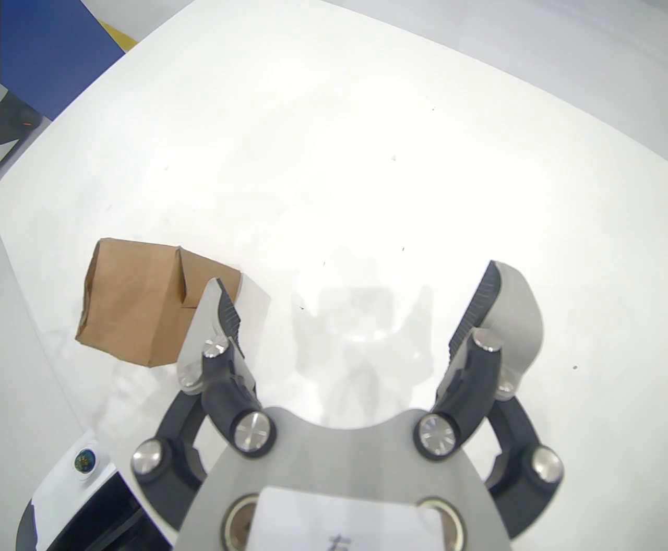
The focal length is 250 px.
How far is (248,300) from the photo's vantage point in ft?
0.797

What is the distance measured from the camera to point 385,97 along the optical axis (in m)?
0.298

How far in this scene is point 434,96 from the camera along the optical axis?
0.952 ft

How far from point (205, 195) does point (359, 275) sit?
8.05 inches

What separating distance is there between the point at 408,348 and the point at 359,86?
309 millimetres

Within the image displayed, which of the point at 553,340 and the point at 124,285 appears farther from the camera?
the point at 553,340

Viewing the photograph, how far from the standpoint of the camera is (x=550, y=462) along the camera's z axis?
0.061 meters

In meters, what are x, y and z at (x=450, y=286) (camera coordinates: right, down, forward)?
(0.097, 0.021, 0.226)

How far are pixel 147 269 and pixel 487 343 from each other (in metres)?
0.199

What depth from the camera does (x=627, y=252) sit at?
0.709 ft

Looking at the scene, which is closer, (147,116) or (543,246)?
(543,246)

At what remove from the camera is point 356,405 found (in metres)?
0.206

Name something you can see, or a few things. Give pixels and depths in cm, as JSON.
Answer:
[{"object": "carton", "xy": [135, 307], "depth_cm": 15.6}]

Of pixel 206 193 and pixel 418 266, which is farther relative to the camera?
pixel 206 193

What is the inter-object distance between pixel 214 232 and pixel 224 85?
0.229 m

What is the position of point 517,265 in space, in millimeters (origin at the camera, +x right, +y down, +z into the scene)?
(157, 2, 224)

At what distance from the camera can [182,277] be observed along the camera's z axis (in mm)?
167

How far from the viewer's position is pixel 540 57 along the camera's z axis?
1.143 metres
